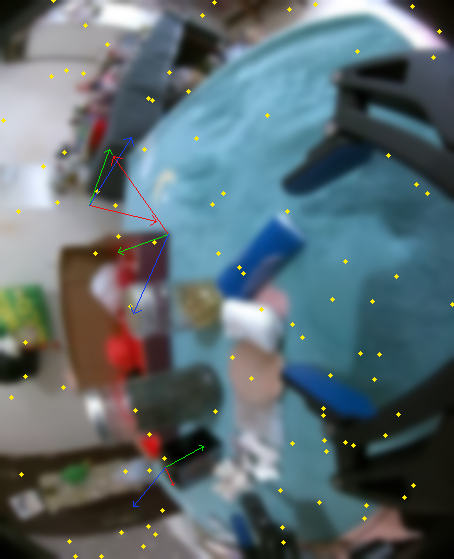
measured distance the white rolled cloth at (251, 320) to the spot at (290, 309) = 2.7 centimeters
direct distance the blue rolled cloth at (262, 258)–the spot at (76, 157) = 124.7 centimeters
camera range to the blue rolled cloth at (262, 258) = 13.4 centimeters
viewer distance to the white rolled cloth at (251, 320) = 13.5 centimeters
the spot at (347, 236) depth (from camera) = 10.4 centimeters
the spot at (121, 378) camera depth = 44.5 centimeters
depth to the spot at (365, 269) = 9.7 centimeters
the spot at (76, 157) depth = 82.0 centimeters
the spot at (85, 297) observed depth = 40.0 centimeters
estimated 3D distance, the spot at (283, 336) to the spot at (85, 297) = 42.7 centimeters
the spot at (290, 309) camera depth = 13.6 centimeters
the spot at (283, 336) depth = 14.0 centimeters
